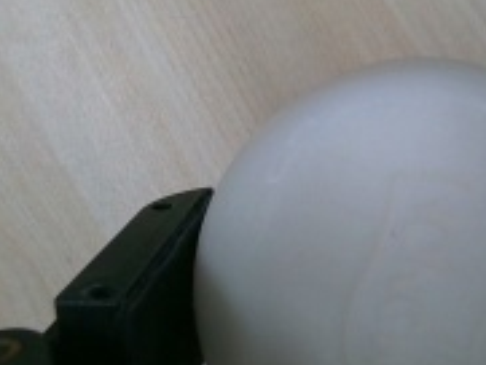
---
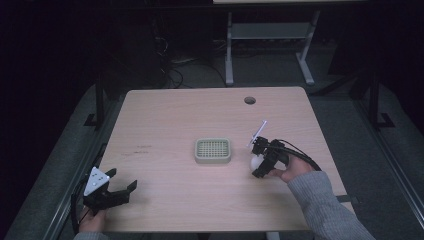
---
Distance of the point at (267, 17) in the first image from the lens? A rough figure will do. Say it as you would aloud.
Fifteen centimetres
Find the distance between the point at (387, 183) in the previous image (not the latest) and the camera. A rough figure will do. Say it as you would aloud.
Seven centimetres
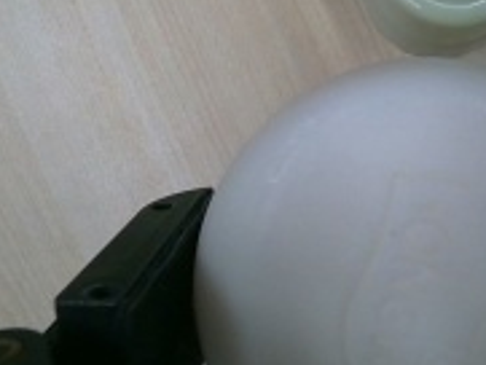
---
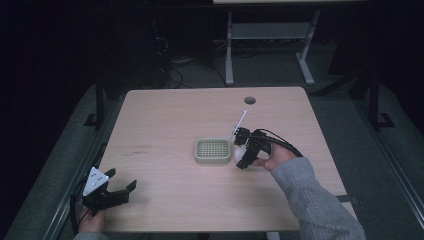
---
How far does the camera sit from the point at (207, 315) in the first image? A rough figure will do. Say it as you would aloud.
Eight centimetres
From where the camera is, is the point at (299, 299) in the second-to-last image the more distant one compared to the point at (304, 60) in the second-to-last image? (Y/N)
N
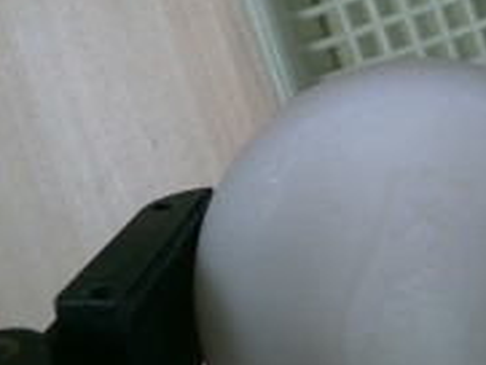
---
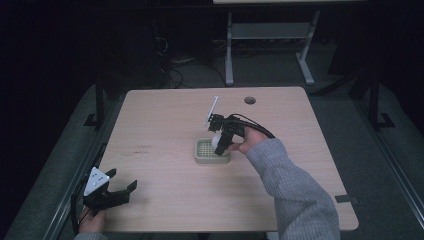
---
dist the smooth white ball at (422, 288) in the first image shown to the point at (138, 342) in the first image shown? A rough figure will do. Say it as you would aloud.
Three centimetres
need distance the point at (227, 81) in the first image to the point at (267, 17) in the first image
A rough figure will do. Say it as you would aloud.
Two centimetres
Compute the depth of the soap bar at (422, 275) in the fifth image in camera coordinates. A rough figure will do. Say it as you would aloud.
Seven centimetres
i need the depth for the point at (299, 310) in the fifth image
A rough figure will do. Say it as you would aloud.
Seven centimetres
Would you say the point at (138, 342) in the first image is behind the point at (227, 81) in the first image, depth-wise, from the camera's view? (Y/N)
N
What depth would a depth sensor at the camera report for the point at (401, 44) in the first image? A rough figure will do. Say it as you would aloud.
Fourteen centimetres
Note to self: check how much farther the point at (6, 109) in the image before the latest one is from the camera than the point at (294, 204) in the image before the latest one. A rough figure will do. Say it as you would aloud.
Thirteen centimetres
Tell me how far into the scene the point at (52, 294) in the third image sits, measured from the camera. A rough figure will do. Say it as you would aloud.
Eighteen centimetres
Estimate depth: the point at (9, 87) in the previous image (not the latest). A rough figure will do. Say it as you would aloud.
Twenty centimetres
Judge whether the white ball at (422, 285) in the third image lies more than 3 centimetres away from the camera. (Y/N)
Y
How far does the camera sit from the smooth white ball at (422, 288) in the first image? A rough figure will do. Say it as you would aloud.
Seven centimetres
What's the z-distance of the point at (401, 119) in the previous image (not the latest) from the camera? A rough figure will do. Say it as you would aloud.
Seven centimetres
